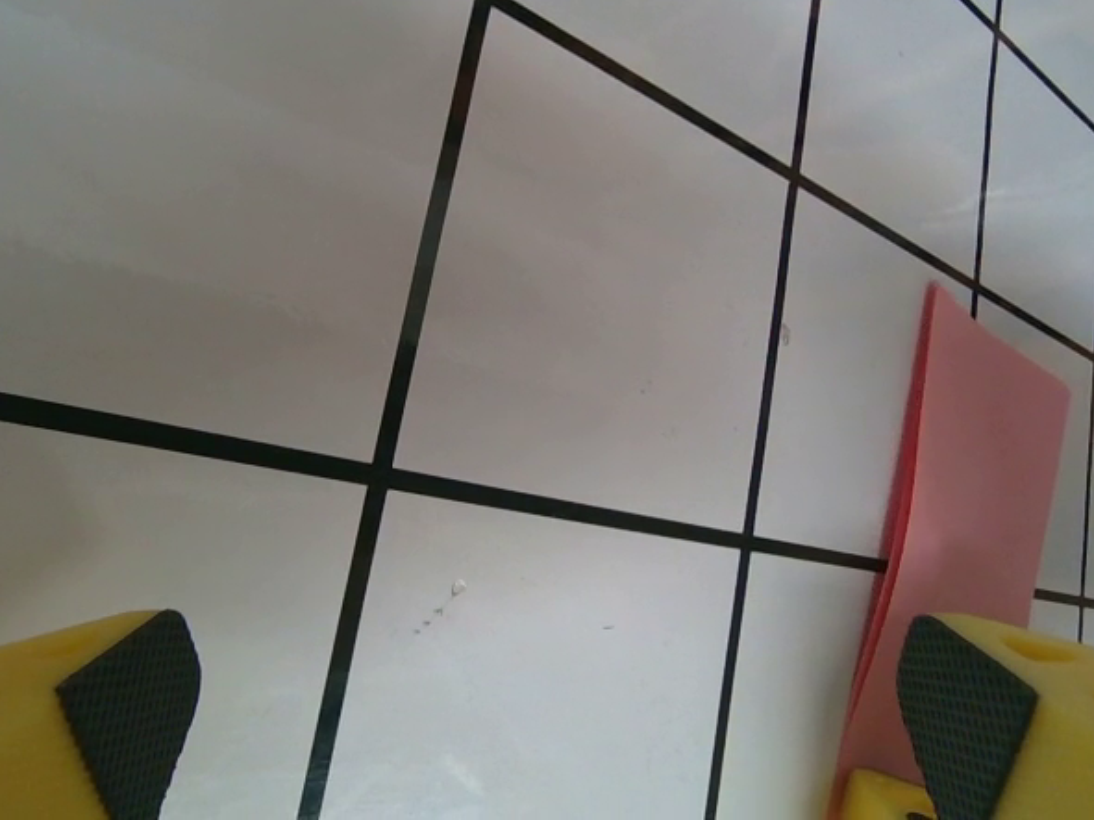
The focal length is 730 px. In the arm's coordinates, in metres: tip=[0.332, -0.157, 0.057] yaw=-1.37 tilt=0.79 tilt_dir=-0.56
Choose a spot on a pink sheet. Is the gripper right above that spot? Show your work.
Pink sheet: at (987, 411)
Where the gripper would land: (394, 583)
Gap right in the picture ≈ 0.217 m
Gap up in the picture ≈ 0.035 m
Picture right, in the arm's axes = (cos(yaw), sin(yaw)) = (cos(-1.37), sin(-1.37)) = (0.199, -0.980)
Picture up, in the arm's axes = (-sin(yaw), cos(yaw)) = (0.980, 0.199)
Move = gap right × picture right + gap up × picture up = 0.217 × (0.199, -0.980) + 0.035 × (0.980, 0.199) = (0.077, -0.206) m
Goal = tip + move = (0.332, -0.157) + (0.077, -0.206) = (0.409, -0.363) m
Distance to move = √(0.077² + (-0.206)²) = 0.220 m
Lined up (within 0.02 m)? 0.220 ≥ 0.02, so no
